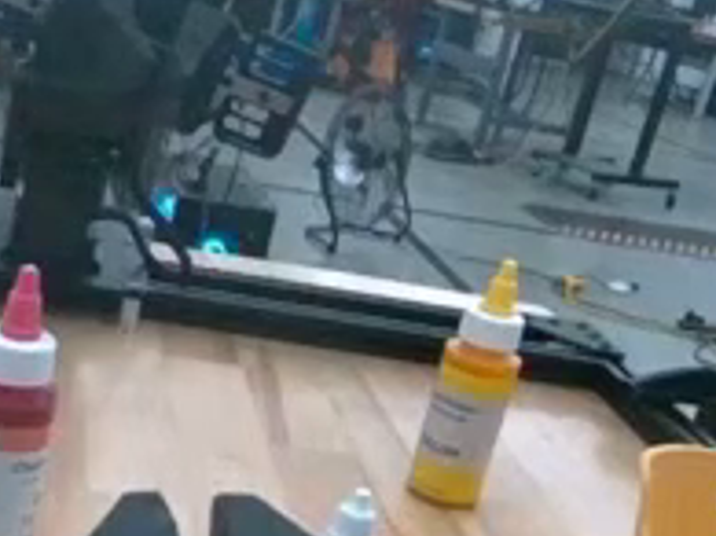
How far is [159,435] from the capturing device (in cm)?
59.5

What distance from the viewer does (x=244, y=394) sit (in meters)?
0.683

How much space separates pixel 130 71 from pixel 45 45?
4.4 centimetres

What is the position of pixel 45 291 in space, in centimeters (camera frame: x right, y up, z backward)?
(-19.6, -1.3, -73.9)

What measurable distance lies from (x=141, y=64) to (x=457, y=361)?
204 millimetres

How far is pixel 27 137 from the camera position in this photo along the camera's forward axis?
727mm

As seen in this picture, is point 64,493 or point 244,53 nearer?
point 64,493

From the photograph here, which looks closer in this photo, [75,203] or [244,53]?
[244,53]

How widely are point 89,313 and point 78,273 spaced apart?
28mm

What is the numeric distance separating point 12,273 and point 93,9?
0.229m

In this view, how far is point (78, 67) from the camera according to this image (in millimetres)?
564

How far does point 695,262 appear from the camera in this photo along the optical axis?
211.57 inches

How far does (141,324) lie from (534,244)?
14.913ft

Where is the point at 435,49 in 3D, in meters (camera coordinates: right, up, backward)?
(0.262, 0.847, -4.995)

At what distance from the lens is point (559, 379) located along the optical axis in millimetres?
841

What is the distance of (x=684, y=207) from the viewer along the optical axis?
17.722 ft

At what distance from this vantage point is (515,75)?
509.7 centimetres

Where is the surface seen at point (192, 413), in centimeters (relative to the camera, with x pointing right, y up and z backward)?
(-8.8, -7.7, -63.4)

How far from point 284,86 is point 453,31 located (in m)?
4.450

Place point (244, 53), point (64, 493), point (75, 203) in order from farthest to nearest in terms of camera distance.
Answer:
1. point (75, 203)
2. point (244, 53)
3. point (64, 493)

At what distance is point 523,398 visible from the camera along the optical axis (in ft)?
2.617

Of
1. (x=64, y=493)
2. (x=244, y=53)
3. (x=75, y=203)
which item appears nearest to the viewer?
(x=64, y=493)
